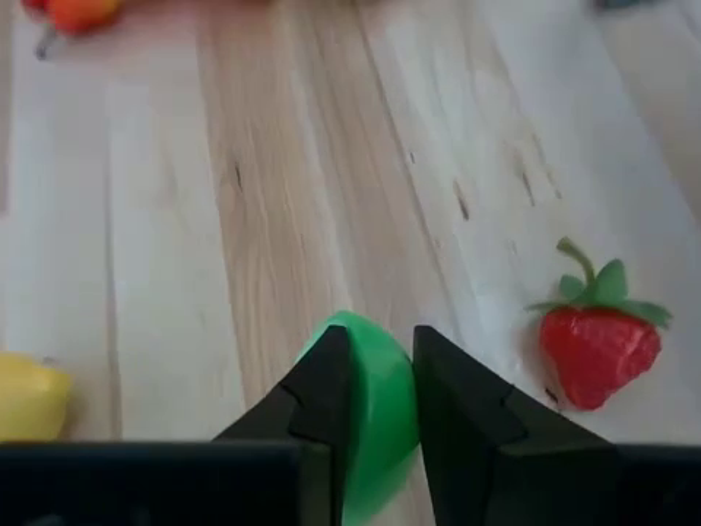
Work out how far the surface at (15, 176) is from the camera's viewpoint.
about 0.196 m

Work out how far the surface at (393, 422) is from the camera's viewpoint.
about 0.089 m

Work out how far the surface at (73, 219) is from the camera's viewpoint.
about 0.188 m

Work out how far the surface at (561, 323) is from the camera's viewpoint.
about 0.147 m

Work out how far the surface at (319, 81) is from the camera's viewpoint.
about 0.206 m

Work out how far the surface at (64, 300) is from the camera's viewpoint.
about 0.177 m

